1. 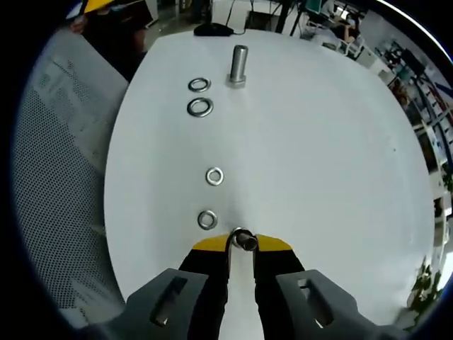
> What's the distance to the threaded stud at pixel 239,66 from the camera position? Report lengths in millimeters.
170mm
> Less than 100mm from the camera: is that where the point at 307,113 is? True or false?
False
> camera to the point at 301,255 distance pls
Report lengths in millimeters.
133mm
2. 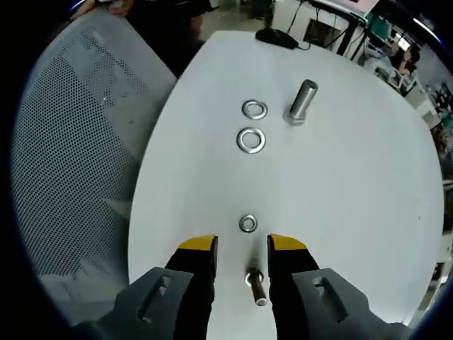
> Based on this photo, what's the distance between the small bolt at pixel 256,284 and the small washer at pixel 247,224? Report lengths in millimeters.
66mm
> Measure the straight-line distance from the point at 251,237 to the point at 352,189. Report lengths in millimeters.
154mm
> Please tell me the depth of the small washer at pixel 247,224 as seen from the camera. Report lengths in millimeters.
152mm
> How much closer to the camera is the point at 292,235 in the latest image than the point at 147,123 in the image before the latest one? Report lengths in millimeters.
22mm
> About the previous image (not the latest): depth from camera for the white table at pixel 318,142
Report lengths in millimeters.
185mm
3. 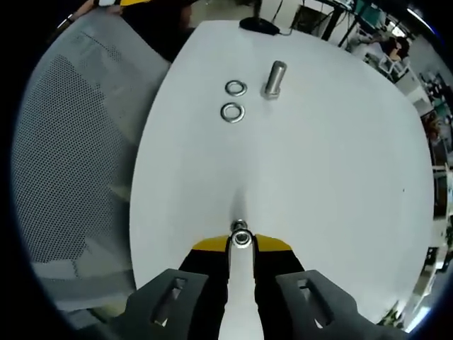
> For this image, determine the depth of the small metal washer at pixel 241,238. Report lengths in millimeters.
119mm
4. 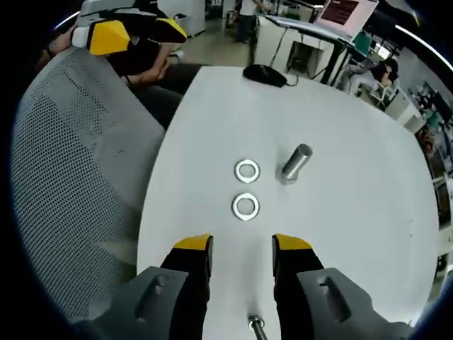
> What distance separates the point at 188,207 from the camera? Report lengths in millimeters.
183mm
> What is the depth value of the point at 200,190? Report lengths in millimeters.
194mm
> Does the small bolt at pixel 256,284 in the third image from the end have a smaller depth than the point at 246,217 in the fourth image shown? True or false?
True
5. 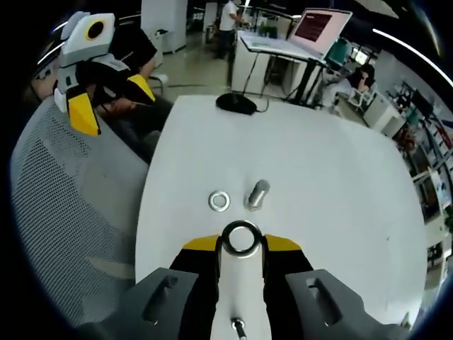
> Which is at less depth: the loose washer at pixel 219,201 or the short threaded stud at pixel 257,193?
The short threaded stud
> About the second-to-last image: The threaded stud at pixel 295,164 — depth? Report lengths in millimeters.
167mm
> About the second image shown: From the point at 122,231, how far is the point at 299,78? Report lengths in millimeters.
395mm
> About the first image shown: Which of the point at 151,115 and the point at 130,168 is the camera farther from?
The point at 151,115
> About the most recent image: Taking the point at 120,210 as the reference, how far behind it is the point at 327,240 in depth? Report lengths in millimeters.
34mm
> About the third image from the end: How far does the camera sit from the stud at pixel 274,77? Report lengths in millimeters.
178mm
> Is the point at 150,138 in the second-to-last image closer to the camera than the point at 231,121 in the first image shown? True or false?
False
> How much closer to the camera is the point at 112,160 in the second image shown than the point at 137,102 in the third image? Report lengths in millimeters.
51mm
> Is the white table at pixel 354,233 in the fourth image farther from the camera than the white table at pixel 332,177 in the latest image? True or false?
False
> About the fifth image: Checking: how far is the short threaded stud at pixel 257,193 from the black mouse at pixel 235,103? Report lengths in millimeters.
264mm
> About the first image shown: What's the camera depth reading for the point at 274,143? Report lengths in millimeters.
176mm
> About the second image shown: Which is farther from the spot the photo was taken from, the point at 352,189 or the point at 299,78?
The point at 299,78
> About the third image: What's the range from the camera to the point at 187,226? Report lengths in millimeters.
176mm
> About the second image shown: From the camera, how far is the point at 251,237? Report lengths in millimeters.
148mm
